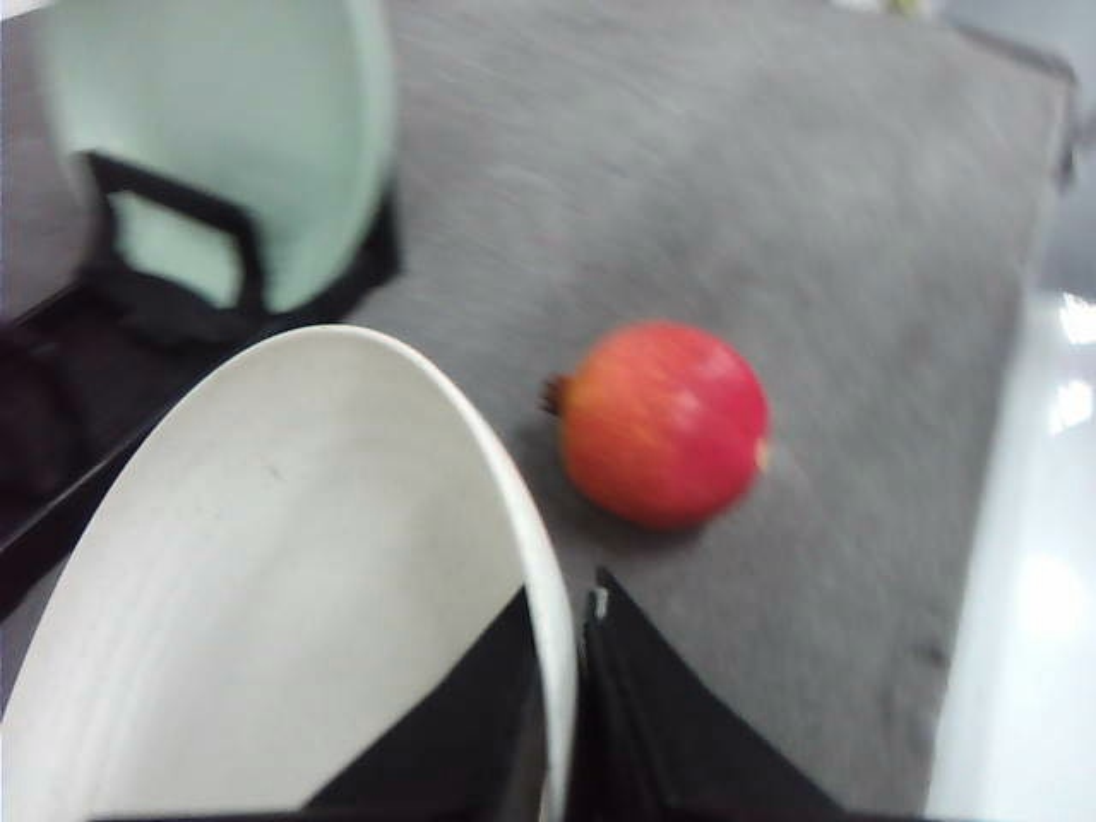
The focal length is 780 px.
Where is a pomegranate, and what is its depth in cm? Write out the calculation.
Location: (663, 410)
Opposite edges: (575, 482), (749, 366)
Size in the image = √((749 - 575)² + (482 - 366)²) = 209 px
Physical size ≈ 7.7 cm
Depth = focal length × physical size / size in the image = 780 × 7.7 / 209 = 28.7 cm
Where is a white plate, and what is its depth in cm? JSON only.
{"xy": [321, 526], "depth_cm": 20.8}
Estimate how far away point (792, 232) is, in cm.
46.1
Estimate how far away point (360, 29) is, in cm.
30.1
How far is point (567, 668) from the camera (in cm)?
9.7
